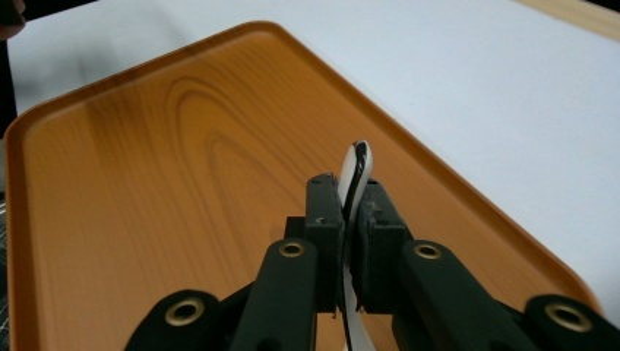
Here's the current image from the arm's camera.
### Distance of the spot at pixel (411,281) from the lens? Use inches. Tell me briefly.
Estimated at 2.5 inches.

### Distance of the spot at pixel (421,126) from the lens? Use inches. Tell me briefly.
Estimated at 9.9 inches.

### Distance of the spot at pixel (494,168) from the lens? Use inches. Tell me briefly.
Estimated at 8.8 inches.

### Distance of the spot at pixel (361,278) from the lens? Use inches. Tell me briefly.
Estimated at 3.1 inches.

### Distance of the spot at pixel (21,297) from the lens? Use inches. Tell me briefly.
Estimated at 7.4 inches.

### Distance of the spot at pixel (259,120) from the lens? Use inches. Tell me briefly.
Estimated at 10.6 inches.

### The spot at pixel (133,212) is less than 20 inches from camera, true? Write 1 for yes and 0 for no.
1

